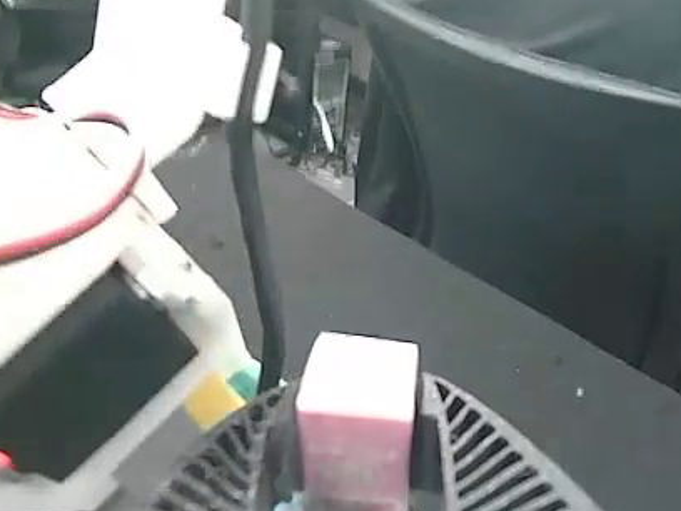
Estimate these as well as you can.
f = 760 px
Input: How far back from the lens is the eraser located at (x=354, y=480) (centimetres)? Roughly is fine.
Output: 12 centimetres.
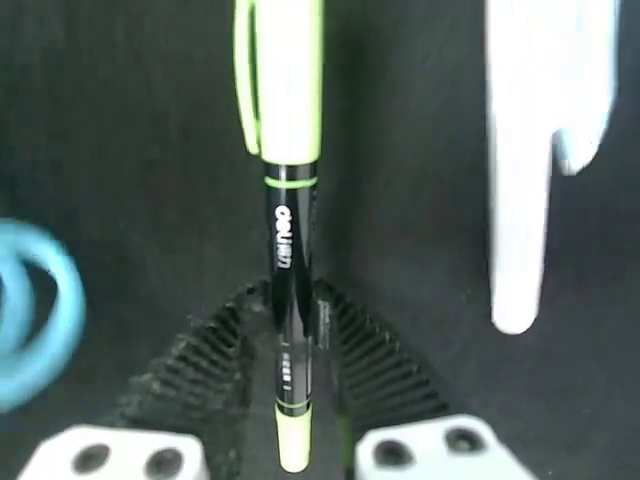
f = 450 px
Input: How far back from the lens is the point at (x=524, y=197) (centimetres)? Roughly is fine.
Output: 13 centimetres.
